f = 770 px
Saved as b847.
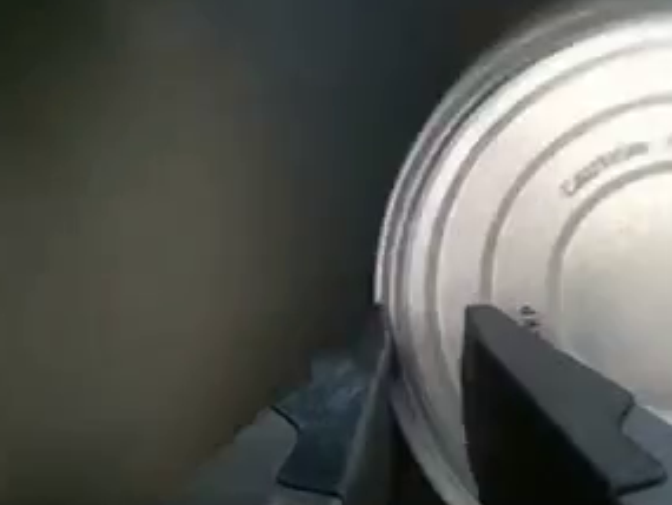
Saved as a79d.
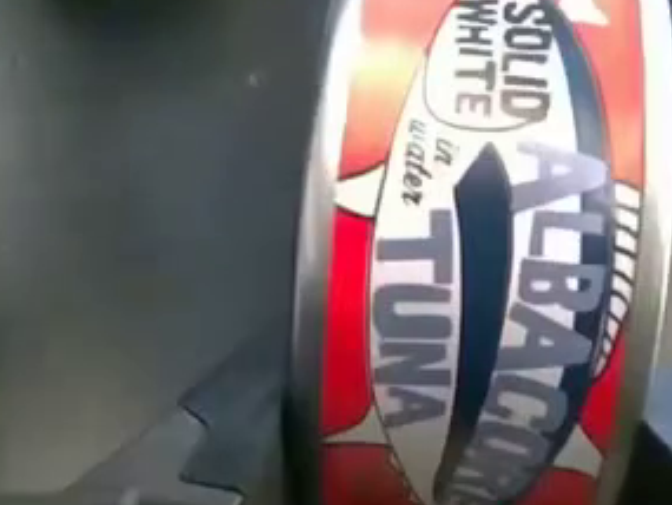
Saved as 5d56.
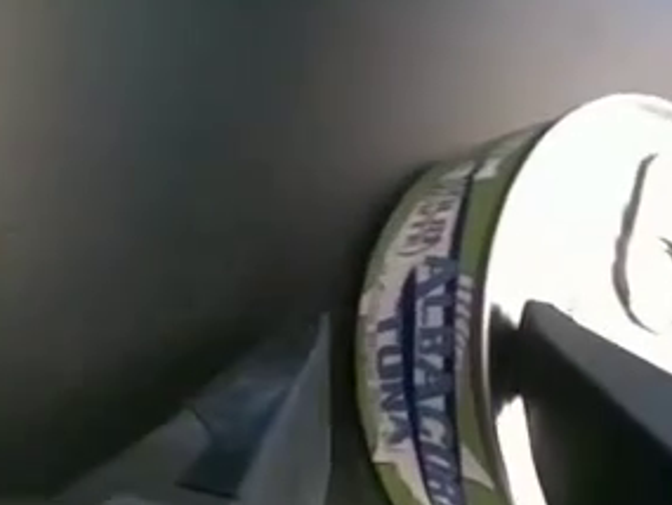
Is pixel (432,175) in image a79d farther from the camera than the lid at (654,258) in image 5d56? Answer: No
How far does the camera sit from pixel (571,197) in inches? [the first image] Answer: 4.5 inches
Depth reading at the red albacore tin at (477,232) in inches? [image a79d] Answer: 2.7 inches
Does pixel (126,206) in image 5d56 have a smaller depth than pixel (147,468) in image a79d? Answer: No
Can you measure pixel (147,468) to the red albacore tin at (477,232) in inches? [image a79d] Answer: 1.4 inches
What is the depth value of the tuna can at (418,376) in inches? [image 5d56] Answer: 4.2 inches
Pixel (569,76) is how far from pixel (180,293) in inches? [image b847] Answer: 2.9 inches
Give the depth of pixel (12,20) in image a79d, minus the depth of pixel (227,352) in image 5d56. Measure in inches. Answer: 2.9 inches
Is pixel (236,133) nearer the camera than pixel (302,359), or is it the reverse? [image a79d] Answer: Pixel (302,359)
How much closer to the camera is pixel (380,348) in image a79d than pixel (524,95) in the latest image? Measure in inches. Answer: 3.0 inches
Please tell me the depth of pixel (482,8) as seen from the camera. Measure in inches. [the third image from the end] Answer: 5.5 inches
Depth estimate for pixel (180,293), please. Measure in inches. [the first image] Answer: 5.2 inches
